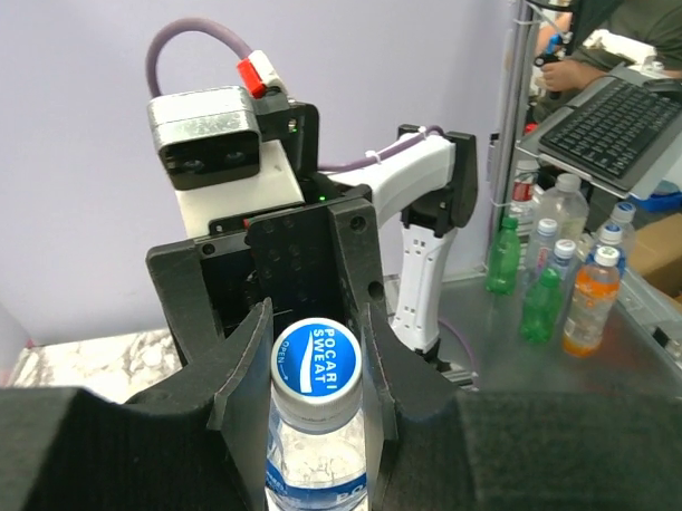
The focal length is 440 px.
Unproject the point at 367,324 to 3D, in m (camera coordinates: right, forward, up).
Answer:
(0.007, 0.121, -0.019)

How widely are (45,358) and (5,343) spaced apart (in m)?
0.082

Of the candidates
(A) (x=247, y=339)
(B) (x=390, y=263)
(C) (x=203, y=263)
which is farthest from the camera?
(B) (x=390, y=263)

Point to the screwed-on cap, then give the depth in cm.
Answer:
(315, 359), 13.0 cm

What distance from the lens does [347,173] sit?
413 mm

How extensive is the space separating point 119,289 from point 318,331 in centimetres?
91.4

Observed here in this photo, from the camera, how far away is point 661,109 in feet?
2.446

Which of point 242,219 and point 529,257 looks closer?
point 242,219

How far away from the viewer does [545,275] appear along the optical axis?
75.4 cm

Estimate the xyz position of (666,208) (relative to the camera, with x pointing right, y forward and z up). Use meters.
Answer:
(1.787, 2.379, 0.260)

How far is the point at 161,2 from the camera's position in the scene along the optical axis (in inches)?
24.58

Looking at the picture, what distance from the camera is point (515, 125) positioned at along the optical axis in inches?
30.79

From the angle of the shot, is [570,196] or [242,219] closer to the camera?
[242,219]

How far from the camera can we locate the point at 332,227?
213mm

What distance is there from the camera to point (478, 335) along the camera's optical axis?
855 millimetres

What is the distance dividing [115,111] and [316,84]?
330 mm

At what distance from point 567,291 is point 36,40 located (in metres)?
0.945

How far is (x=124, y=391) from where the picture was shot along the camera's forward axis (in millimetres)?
821
